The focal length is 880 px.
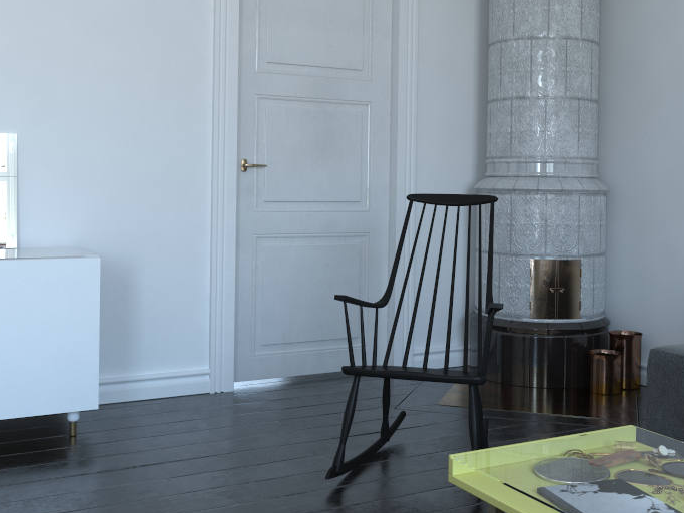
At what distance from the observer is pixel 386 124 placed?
4.85 metres

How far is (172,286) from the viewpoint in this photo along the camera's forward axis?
4.32 m

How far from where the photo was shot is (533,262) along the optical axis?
15.0ft

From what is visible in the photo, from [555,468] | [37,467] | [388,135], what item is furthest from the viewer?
[555,468]

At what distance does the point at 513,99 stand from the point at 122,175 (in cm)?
204

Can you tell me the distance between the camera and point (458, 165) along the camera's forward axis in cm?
502

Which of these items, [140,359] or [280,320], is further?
[280,320]

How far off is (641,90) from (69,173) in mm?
2937

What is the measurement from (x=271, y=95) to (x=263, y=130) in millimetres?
187

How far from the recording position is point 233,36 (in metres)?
4.32

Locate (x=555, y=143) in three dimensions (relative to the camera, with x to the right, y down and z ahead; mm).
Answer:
(1117, -590, 4555)

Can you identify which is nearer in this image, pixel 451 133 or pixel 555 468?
pixel 451 133

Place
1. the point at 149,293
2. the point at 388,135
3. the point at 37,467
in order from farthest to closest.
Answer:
the point at 388,135 → the point at 149,293 → the point at 37,467

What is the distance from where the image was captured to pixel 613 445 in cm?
1010

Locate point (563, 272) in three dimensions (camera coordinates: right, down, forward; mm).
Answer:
(1149, 79, 4564)

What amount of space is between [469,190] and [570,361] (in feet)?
3.71

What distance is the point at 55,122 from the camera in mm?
4002

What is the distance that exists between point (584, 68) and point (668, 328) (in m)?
1.42

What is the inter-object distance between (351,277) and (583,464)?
20.2 feet

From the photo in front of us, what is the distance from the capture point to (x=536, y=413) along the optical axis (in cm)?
410

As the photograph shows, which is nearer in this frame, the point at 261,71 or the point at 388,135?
the point at 261,71

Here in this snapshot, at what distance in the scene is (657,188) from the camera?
4542 millimetres

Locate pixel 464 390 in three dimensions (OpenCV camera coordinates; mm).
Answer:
(621, 675, 4525)
